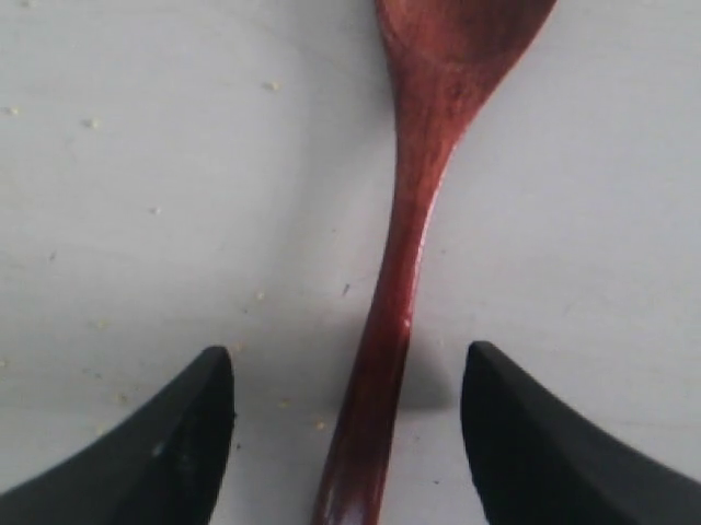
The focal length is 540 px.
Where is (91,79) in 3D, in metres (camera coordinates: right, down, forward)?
(-0.061, -0.038, 0.128)

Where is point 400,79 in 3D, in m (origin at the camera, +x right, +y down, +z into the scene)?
(0.011, -0.034, 0.115)

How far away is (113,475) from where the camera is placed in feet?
0.225

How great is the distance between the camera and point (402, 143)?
117 millimetres

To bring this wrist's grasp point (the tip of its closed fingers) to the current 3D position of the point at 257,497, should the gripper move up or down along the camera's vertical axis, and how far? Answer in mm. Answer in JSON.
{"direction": "down", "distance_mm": 32}

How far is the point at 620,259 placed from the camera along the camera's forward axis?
0.128m

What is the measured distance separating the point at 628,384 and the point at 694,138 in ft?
0.195

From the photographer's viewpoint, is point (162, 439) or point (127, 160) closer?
point (162, 439)

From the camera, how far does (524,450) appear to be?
83 millimetres

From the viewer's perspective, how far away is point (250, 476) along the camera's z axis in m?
0.135

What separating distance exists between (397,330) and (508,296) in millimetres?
29

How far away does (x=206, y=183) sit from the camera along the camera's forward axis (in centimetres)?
12.9

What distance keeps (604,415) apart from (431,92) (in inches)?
3.42

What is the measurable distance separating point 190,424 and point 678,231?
114mm

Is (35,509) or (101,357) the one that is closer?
(35,509)

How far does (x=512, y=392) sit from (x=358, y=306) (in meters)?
0.045

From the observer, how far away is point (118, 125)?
5.08 inches

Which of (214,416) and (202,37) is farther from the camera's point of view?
(202,37)

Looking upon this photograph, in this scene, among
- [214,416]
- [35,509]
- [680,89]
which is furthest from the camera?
[680,89]

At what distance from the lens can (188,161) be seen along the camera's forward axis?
129 millimetres

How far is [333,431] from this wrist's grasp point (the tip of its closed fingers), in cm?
2.0

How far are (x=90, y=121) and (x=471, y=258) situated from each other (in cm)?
9.6

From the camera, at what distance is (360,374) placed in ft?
0.399

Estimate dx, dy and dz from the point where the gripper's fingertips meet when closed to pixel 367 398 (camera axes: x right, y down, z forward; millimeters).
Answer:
(5, 4, 1)

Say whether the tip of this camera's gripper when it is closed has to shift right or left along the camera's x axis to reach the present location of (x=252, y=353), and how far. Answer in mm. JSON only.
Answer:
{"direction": "left", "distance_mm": 23}

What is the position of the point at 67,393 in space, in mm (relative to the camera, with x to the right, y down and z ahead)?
(-69, 38, 135)

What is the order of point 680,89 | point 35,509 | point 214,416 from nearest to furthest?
point 35,509 < point 214,416 < point 680,89
